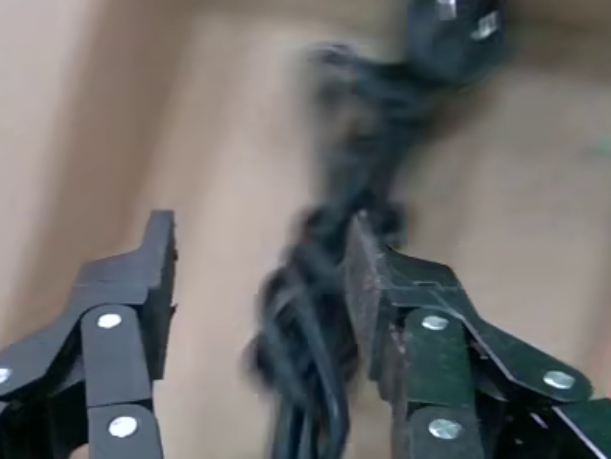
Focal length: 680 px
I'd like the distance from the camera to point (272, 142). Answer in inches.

Approximately 9.8in

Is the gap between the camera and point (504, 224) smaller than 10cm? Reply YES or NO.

NO

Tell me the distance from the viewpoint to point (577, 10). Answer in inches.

Approximately 8.4in

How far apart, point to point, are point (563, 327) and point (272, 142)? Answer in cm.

Approximately 11.4cm

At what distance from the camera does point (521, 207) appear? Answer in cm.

Approximately 22.5cm

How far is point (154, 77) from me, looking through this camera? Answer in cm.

Approximately 24.9cm

